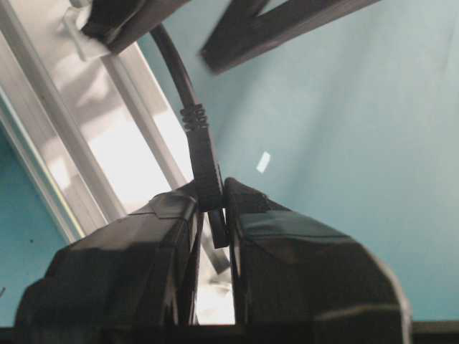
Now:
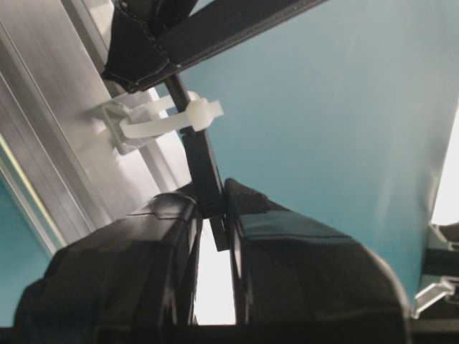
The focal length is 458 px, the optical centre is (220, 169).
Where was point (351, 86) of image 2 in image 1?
[420, 203]
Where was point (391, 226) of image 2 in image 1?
out of view
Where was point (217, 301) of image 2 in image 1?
out of view
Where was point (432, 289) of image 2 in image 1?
out of view
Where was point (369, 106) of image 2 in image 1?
[439, 219]
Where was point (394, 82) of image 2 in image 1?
out of view
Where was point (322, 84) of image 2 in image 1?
[392, 207]
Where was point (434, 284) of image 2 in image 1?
out of view
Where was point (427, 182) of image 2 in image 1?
out of view
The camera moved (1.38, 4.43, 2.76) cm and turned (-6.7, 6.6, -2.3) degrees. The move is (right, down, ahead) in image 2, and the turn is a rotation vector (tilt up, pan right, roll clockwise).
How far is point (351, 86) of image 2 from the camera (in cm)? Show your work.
In image 1: (420, 203)
Lens distortion: small
Without the rotation = (420, 203) rotated by (6.7, -6.6, 2.3) degrees = (359, 156)
Disparity in y = 156 - 86 = 70 px
Pixels from centre = 156 - 169 = -13 px
Depth = (focal length × move down - pixels from centre × move ahead) / disparity = (458 × 4.43 - (-13) × 2.76) / 70 = (2028.94 - (-35.88)) / 70 = 2064.82 / 70 = 29.5 cm
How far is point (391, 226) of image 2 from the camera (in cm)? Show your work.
In image 1: out of view, so can't triangulate
Depth ≈ 31.1 cm
